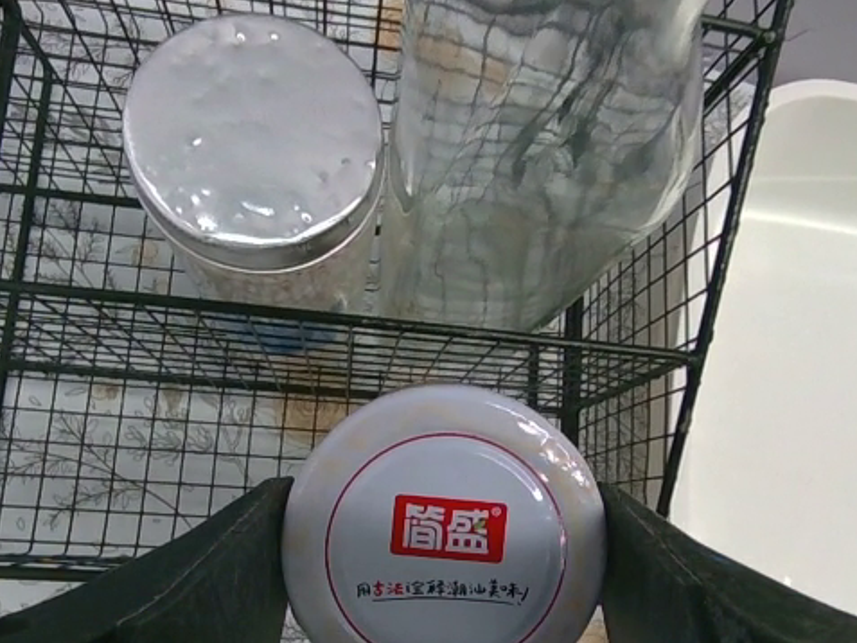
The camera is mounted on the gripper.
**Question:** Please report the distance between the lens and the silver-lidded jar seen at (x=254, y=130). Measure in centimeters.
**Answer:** 16

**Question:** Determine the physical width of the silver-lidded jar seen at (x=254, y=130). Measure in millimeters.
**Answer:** 56

